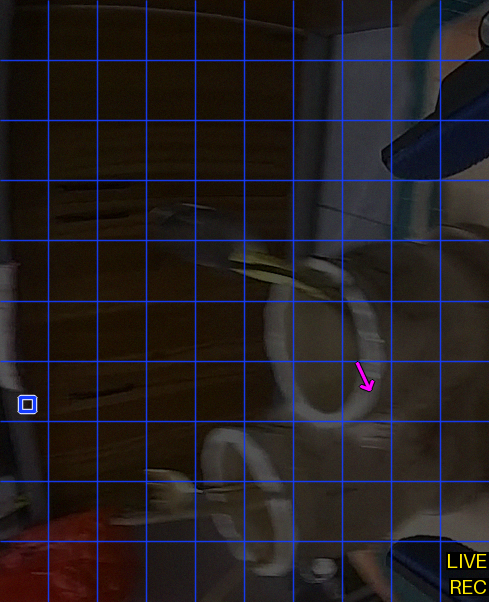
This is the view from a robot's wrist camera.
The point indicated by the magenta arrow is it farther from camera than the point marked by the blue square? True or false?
False
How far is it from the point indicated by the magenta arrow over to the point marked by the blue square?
98.4 cm
